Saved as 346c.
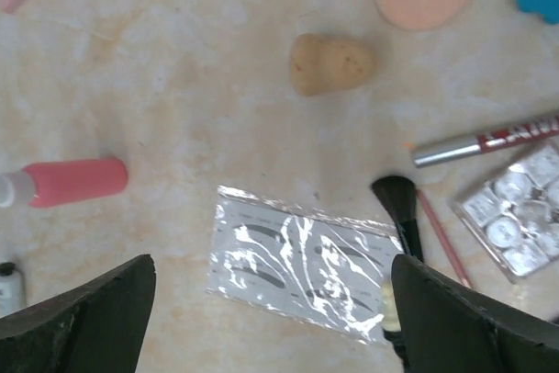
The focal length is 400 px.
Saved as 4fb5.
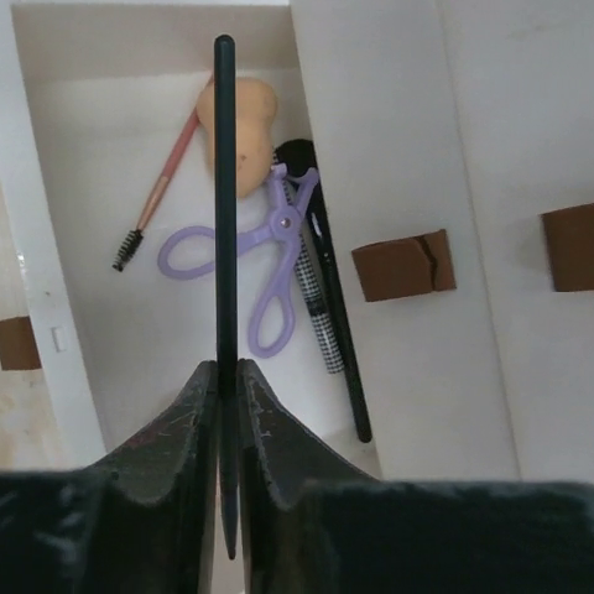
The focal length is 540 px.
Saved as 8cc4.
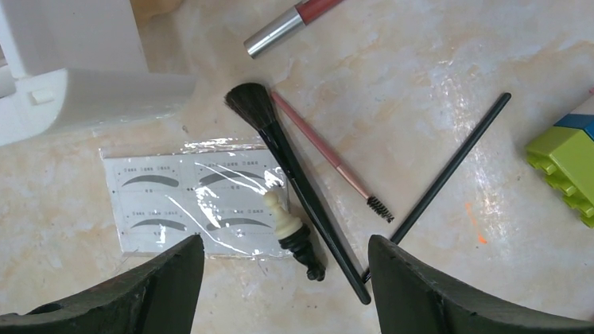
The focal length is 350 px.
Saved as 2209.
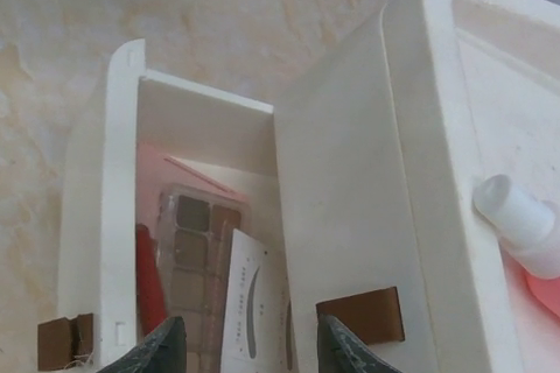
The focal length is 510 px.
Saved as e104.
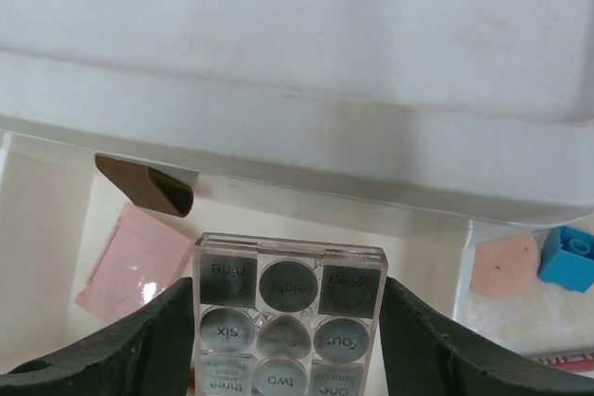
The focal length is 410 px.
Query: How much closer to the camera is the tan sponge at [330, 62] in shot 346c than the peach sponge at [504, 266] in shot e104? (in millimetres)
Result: 47 millimetres
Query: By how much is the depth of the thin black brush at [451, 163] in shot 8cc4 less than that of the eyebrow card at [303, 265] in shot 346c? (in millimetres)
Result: 92 millimetres
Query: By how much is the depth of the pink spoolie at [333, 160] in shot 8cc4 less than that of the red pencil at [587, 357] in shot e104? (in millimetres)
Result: 51 millimetres
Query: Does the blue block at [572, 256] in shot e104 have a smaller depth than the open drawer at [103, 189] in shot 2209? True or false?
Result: False
